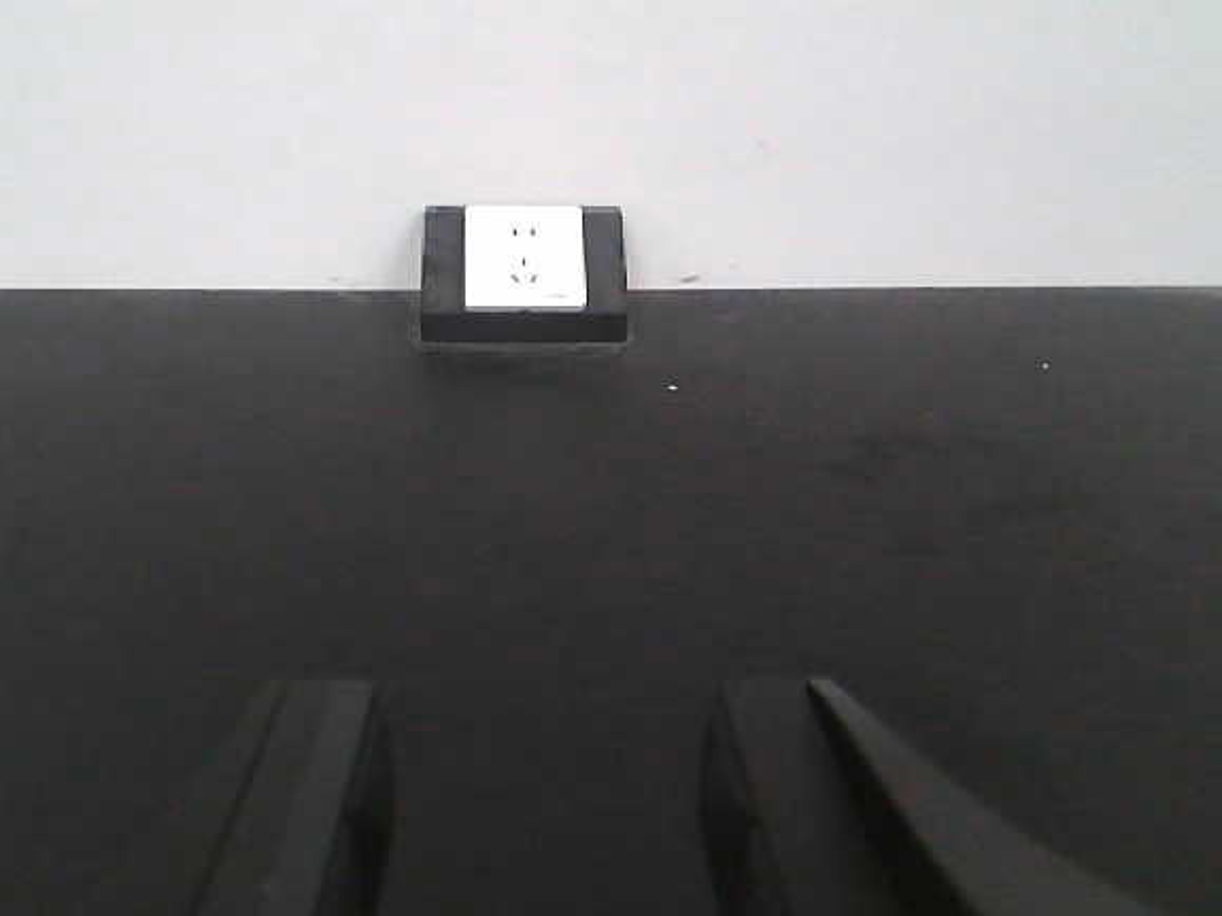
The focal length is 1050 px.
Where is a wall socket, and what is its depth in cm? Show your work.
Position in the image: (521, 249)
Edges: (464, 259), (583, 259)
Span in pixels = 583 - 464 = 119 px
Actual span ~ 8.4 cm
Depth = focal length * actual span / span in pixels = 1050 * 8.4 / 119 = 74.1 cm
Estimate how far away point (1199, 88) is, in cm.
74.0
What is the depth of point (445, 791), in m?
0.423
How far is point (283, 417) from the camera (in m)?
0.657
